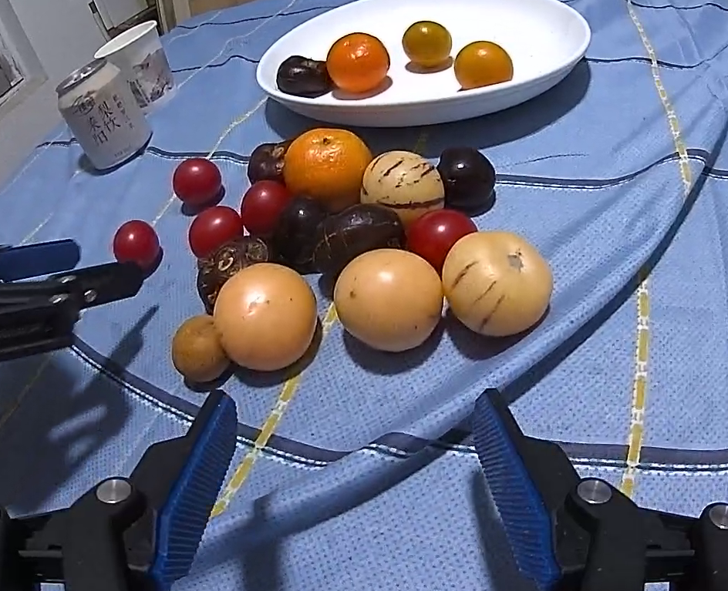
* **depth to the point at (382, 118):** 25.8 centimeters
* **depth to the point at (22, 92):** 108.2 centimeters
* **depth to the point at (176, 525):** 7.3 centimeters
